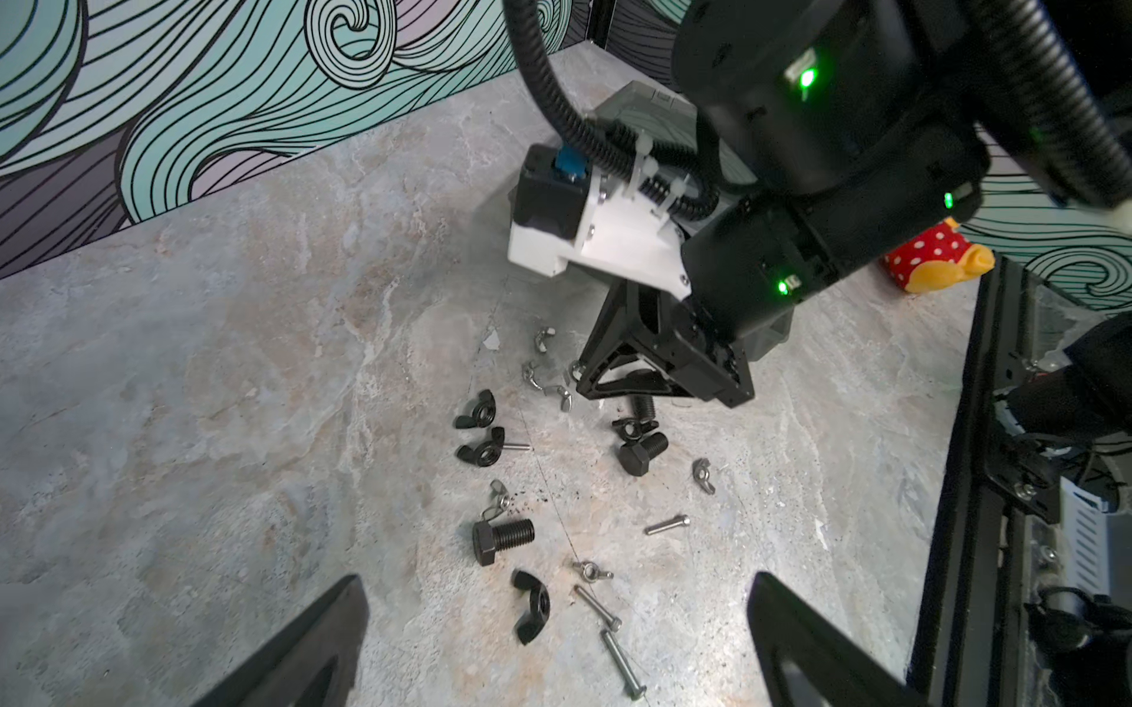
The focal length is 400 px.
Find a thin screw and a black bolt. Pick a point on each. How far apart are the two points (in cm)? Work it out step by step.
Thin screw: at (611, 620), depth ~ 26.9 cm
Black bolt: at (493, 538), depth ~ 26.9 cm
Offset in the image plane ~ 9.5 cm
Depth offset = 26.9 - 26.9 = 0.0 cm
Total distance = sqrt(offset in the image plane**2 + depth offset**2) = sqrt(9.5**2 + 0.0**2) = 9.5 cm
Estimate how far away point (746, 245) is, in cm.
18.6
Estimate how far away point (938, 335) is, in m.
0.478
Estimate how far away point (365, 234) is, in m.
0.404
